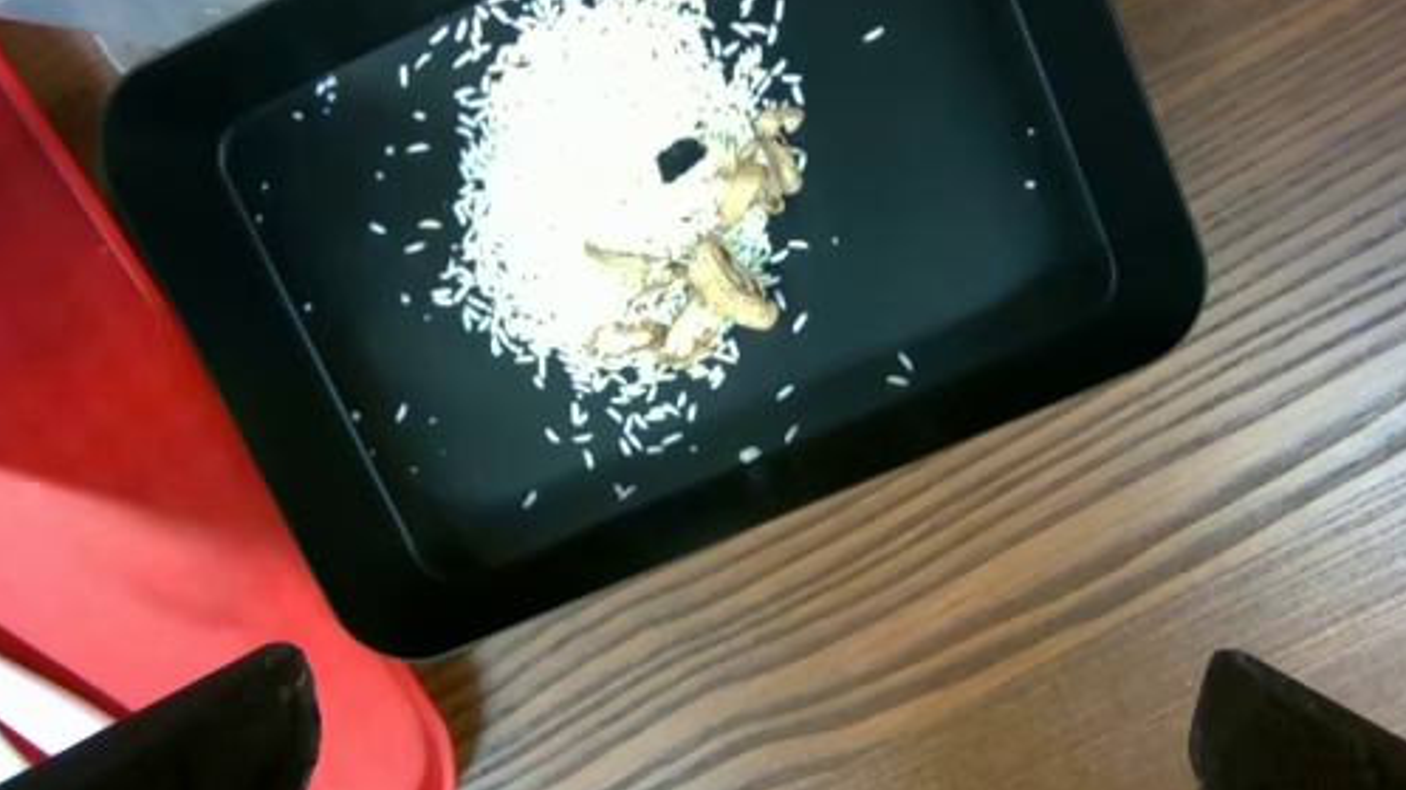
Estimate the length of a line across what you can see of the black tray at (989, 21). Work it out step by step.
Real span ≈ 27.0 cm
Edges: (211, 374), (1107, 6)
Apparent span = √((1107 − 211)² + (374 − 6)²) = 969 px
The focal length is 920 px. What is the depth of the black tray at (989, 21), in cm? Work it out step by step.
Depth = focal length × real span / apparent span = 920 × 27.0 / 969 = 25.6 cm
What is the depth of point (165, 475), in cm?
30.3
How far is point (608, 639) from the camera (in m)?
0.311
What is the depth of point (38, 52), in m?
0.285
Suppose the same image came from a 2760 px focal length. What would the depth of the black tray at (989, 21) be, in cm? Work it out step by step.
Depth = focal length × real span / apparent span = 2760 × 27.0 / 969 = 76.9 cm
